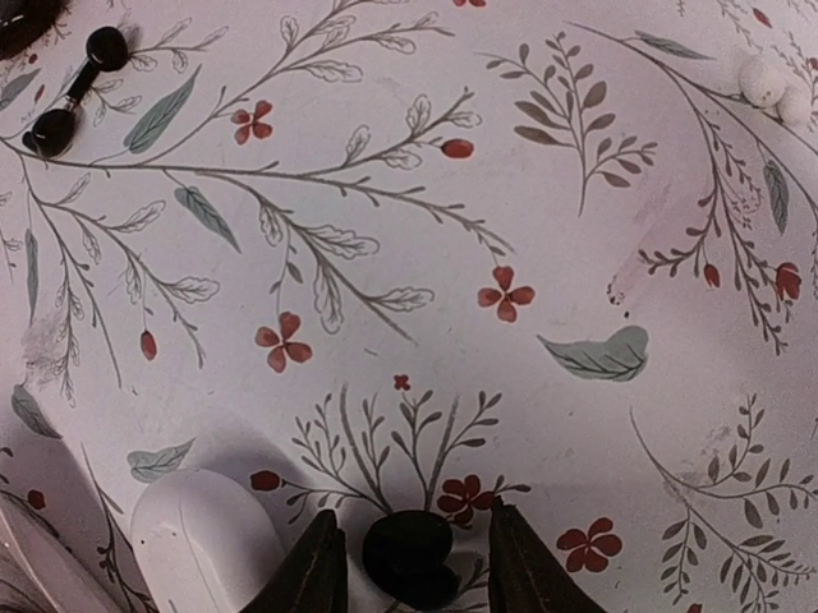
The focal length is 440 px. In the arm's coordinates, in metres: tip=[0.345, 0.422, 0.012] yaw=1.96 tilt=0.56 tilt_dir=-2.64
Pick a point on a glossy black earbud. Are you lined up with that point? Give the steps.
Glossy black earbud: pixel (49, 137)
Spot straight below the gripper: (417, 526)
Offset right in the image: about -0.128 m
Offset up in the image: about 0.116 m
Image right, in the arm's axes = (cos(yaw), sin(yaw)) = (cos(1.96), sin(1.96)) = (-0.379, 0.925)
Image up, in the arm's axes = (-sin(yaw), cos(yaw)) = (-0.925, -0.379)
Move = offset right * image right + offset up * image up = -0.128 * (-0.379, 0.925) + 0.116 * (-0.925, -0.379) = (-0.059, -0.162) m
Goal = tip + move = (0.345, 0.422) + (-0.059, -0.162) = (0.286, 0.260) m
Distance to move = sqrt((-0.059)^2 + (-0.162)^2) = 0.172 m
Lined up (within 0.02 m)? 0.172 >= 0.02, so no
